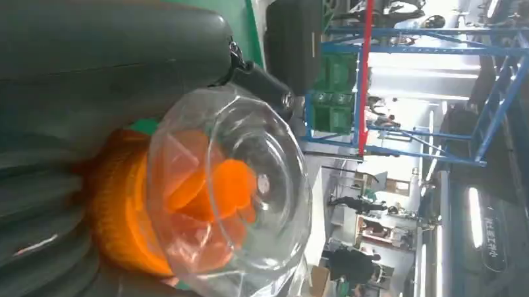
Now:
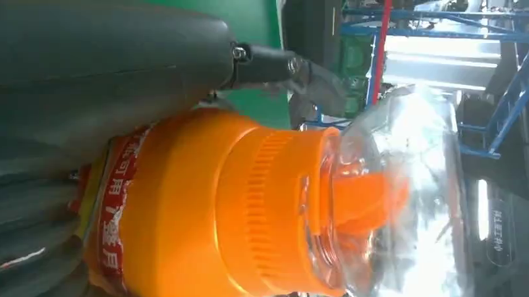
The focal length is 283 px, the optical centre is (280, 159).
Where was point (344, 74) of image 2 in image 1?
[331, 90]
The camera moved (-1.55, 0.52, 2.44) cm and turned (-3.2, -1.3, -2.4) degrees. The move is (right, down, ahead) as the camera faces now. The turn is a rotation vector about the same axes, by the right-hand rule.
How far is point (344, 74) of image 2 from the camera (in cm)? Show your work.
Match in image 1: (331, 90)
Lens distortion: small
With the camera's turn undone = (331, 90) rotated by (3.2, 1.3, 2.4) degrees = (342, 75)
Parallax in x = 342 - 344 = -2 px, too small to triangulate
Depth ≈ 251.9 cm
